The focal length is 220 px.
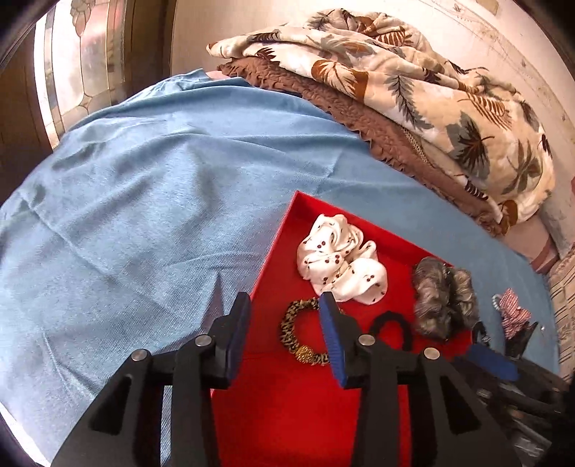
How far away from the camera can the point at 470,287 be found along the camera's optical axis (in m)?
0.18

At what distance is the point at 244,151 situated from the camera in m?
0.28

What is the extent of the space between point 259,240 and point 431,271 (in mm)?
166

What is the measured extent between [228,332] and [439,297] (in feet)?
0.61

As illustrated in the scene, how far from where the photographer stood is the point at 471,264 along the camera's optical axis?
0.932 ft

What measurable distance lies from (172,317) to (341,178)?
274mm

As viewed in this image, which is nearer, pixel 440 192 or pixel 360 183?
pixel 360 183

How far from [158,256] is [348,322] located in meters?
0.16

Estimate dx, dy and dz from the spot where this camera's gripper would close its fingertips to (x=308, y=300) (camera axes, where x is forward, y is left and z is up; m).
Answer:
(0.042, -0.018, -0.013)

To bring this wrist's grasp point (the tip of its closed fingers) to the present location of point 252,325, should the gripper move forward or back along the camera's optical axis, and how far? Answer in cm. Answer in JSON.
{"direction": "forward", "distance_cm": 2.6}

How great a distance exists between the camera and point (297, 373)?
14.2cm

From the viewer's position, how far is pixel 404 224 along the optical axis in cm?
28.6

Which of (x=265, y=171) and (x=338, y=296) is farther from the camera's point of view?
(x=265, y=171)

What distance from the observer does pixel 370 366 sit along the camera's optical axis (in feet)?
0.20

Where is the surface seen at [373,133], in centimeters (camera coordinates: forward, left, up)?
(38.3, -17.7, 21.7)

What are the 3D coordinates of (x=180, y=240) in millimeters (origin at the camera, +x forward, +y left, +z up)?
(186, 97, 1)

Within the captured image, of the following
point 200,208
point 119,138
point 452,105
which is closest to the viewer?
point 200,208

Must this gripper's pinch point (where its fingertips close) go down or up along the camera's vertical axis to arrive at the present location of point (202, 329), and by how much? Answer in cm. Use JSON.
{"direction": "down", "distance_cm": 3.1}

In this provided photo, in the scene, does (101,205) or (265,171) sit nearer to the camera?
(101,205)

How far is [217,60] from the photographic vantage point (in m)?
0.62

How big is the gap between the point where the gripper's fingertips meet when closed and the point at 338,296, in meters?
0.05

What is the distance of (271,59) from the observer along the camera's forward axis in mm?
370

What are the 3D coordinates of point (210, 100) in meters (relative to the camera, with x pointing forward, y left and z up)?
(0.342, 0.145, 0.269)

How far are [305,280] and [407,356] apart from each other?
0.13 meters

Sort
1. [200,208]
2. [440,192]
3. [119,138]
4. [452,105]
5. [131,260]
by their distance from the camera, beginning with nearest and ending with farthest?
1. [131,260]
2. [200,208]
3. [119,138]
4. [452,105]
5. [440,192]

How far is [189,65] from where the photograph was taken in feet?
2.15

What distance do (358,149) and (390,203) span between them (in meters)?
0.14
